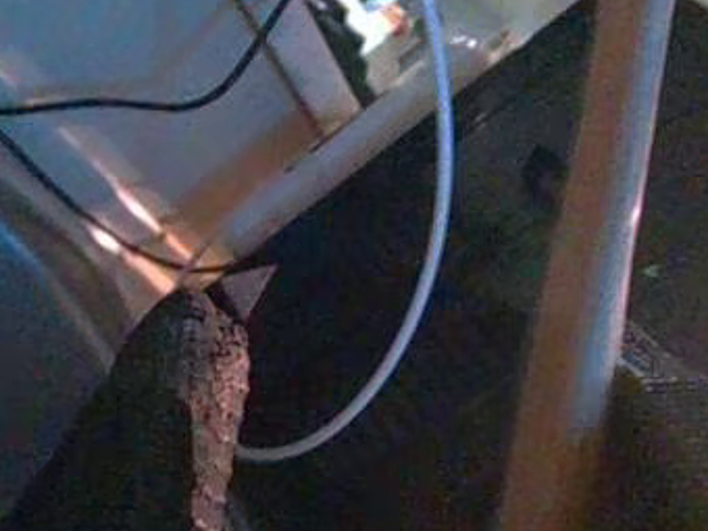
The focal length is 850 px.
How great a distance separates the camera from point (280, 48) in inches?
24.07

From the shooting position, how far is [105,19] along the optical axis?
0.53m

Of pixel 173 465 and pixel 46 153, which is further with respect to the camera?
pixel 46 153

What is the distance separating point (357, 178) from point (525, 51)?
0.471 feet

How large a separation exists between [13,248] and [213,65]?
0.21 metres

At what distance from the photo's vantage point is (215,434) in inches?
3.19

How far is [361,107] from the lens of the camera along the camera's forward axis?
0.66 m

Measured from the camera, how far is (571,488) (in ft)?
0.24

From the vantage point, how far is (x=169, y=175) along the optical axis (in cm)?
65.9

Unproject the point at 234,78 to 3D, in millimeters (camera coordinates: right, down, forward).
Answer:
(-77, -119, 537)

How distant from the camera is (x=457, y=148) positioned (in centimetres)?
56.7

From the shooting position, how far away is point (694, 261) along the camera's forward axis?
19.93 inches

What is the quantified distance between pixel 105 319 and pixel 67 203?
4.77 inches

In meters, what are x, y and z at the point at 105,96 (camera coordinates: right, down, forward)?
(-0.171, -0.115, 0.574)

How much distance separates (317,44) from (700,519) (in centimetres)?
57.8

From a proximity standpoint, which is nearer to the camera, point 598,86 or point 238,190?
point 598,86

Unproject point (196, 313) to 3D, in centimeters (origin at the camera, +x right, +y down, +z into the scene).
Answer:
(-1.7, 0.5, 9.2)

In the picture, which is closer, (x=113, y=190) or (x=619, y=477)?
(x=619, y=477)

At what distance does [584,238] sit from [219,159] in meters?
0.61

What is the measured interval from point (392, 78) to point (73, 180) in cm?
24.2

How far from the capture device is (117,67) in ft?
1.85
